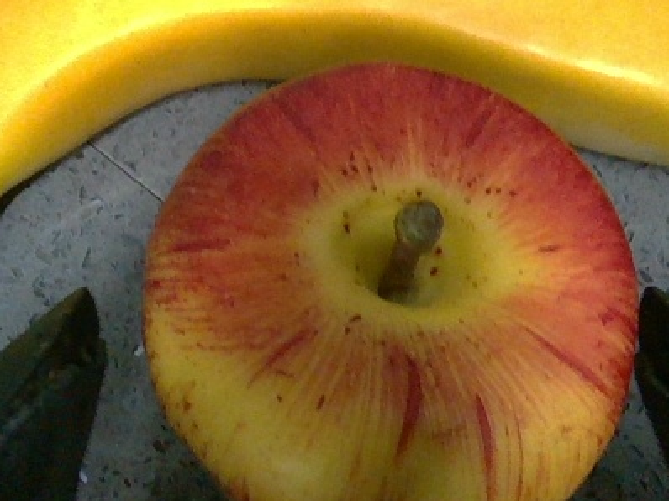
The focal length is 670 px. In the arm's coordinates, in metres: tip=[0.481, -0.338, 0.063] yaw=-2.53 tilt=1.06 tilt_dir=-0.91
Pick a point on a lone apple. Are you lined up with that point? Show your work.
Lone apple: at (389, 300)
Spot straight below the gripper: (354, 299)
Offset right in the image ≈ 0.003 m
Offset up in the image ≈ -0.006 m
Image right, in the arm's axes = (cos(yaw), sin(yaw)) = (cos(-2.53), sin(-2.53)) = (-0.819, -0.574)
Image up, in the arm's axes = (-sin(yaw), cos(yaw)) = (0.574, -0.819)
Move = offset right * image right + offset up * image up = 0.003 * (-0.819, -0.574) + (-0.006) * (0.574, -0.819) = (-0.006, 0.003) m
New position = tip + move = (0.481, -0.338) + (-0.006, 0.003) = (0.475, -0.335) m
Distance to move = sqrt((-0.006)^2 + 0.003^2) = 0.007 m
Lined up (within 0.02 m)? 0.007 < 0.02, so yes
